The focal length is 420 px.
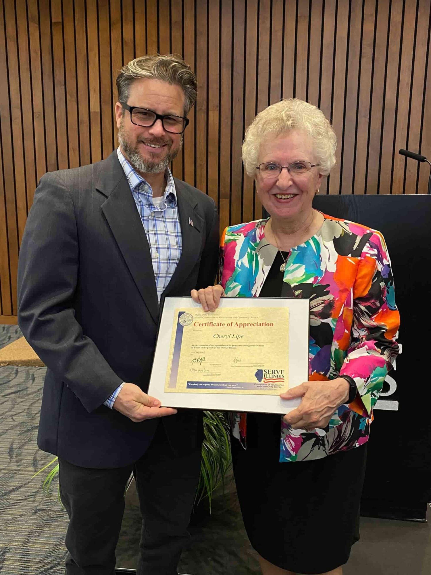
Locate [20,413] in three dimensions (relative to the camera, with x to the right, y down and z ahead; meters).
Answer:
(-1.61, 1.05, 3.51)

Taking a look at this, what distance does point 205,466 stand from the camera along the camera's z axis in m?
2.18

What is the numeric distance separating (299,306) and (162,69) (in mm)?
868

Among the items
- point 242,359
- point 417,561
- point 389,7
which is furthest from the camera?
point 389,7

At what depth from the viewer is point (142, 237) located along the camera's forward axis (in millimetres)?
1349

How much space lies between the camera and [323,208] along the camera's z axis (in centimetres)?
208

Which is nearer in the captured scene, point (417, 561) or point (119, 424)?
point (119, 424)

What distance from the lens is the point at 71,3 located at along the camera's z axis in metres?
5.02

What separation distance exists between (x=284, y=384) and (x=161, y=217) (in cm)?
70

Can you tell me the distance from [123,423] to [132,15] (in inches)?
200

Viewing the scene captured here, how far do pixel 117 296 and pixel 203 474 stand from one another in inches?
50.8

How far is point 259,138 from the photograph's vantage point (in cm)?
136

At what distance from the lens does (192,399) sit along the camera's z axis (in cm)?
121

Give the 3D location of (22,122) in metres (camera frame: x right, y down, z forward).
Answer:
(-2.47, -2.10, 5.41)

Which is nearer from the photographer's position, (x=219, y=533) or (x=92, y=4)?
(x=219, y=533)

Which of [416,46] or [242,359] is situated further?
[416,46]

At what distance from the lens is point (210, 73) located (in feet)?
16.1

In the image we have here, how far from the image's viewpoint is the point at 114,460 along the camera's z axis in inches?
53.5

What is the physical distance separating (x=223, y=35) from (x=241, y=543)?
4.94 m

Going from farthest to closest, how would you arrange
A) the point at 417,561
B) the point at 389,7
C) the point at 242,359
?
the point at 389,7
the point at 417,561
the point at 242,359

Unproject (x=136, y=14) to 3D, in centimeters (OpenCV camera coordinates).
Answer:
(-91, -315, 489)

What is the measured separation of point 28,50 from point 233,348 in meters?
5.55

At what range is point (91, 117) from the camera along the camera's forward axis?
525 cm
